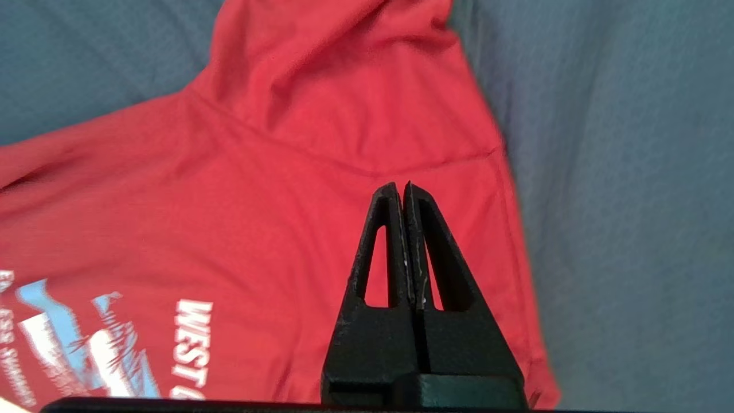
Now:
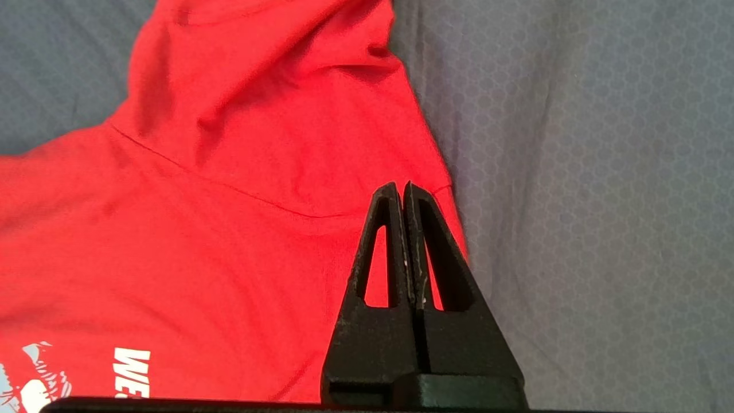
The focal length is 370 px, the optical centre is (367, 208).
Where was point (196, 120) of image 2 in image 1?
[269, 87]
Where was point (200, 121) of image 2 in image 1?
[273, 88]
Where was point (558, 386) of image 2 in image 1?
[600, 341]
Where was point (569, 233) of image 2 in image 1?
[613, 196]
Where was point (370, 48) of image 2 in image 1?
[433, 21]
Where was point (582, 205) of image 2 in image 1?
[625, 169]
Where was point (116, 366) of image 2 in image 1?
[179, 317]
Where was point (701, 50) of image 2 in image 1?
out of view
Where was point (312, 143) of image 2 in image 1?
[374, 109]
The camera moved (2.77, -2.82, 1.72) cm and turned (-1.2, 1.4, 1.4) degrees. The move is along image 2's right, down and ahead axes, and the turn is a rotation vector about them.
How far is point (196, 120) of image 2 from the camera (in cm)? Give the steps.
Match in image 1: (269, 87)
Lens distortion: small
Corrected for the turn = (269, 87) rotated by (1.2, -1.4, -1.4) degrees = (255, 80)
Shift in x = 255 − 196 = 59 px
Pixels from centre = 255 − 367 = -112 px
Depth = (focal length × move right − pixels from centre × move ahead) ÷ shift = (370 × 2.77 − (-112) × 1.72) ÷ 59 = (1024.9 − (-192.64)) ÷ 59 = 1217.54 ÷ 59 = 20.6 cm
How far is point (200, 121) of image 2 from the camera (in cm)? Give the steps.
Match in image 1: (273, 88)
Lens distortion: small
Corrected for the turn = (273, 88) rotated by (1.2, -1.4, -1.4) degrees = (260, 81)
Shift in x = 260 − 200 = 60 px
Pixels from centre = 260 − 367 = -107 px
Depth = (focal length × move right − pixels from centre × move ahead) ÷ shift = (370 × 2.77 − (-107) × 1.72) ÷ 60 = (1024.9 − (-184.04)) ÷ 60 = 1208.94 ÷ 60 = 20.1 cm
